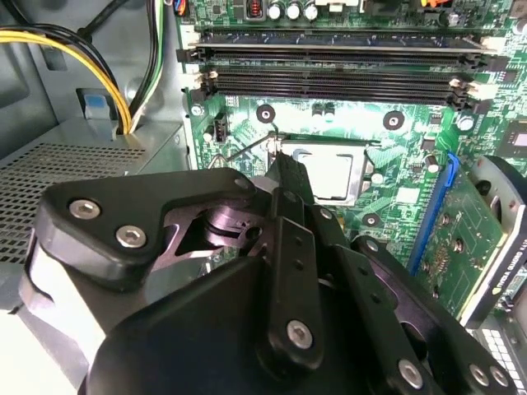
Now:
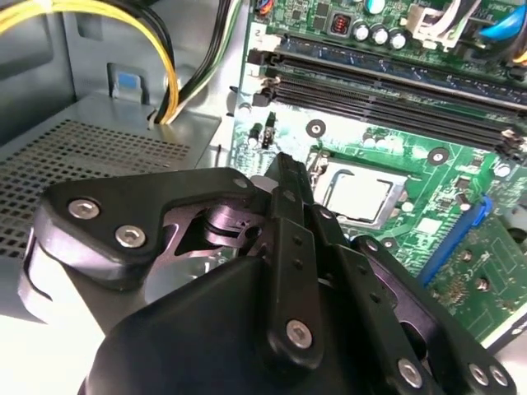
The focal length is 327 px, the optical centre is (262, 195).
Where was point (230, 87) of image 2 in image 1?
[182, 90]
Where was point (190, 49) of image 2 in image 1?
[139, 62]
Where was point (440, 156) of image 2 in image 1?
[396, 120]
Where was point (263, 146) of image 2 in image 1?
[219, 140]
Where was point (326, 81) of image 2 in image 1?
[261, 66]
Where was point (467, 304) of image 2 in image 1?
[449, 270]
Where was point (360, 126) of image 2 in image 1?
[305, 103]
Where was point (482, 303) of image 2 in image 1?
[460, 265]
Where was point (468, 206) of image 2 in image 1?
[437, 167]
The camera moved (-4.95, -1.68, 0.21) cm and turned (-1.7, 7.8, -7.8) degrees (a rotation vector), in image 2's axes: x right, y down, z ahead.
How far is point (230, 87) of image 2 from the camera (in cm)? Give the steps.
Match in image 1: (182, 90)
Lens distortion: small
Corrected for the turn = (182, 90) rotated by (1.7, -7.8, 7.8) degrees = (149, 61)
Parallax in x = 149 - 230 = -81 px
Pixels from centre = 149 - 262 = -113 px
Depth = (focal length · move right - pixels from centre · move ahead) / parallax = (327 · (-4.95) - (-113) · 0.21) / (-81) = (-1618.65 - (-23.73)) / (-81) = -1594.92 / (-81) = 19.7 cm
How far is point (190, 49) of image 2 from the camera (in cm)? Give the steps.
Match in image 1: (139, 62)
Lens distortion: small
Corrected for the turn = (139, 62) rotated by (1.7, -7.8, 7.8) degrees = (105, 22)
Parallax in x = 105 - 190 = -85 px
Pixels from centre = 105 - 262 = -157 px
Depth = (focal length · move right - pixels from centre · move ahead) / parallax = (327 · (-4.95) - (-157) · 0.21) / (-85) = (-1618.65 - (-32.97)) / (-85) = -1585.68 / (-85) = 18.7 cm
